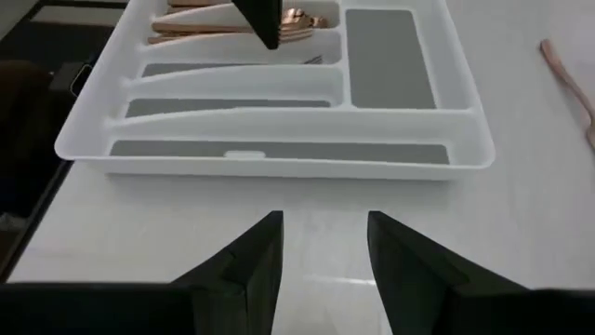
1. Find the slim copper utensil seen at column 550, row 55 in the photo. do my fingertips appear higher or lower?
lower
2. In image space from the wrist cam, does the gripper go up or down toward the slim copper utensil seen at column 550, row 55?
up
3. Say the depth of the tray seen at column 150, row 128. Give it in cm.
31.4 centimeters
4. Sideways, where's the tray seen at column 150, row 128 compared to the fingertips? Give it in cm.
16.5 centimeters left
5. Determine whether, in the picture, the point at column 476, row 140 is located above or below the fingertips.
above
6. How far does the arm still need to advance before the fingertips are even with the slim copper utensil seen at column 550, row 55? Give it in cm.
30.3 centimeters
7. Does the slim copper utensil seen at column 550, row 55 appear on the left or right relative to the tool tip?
right
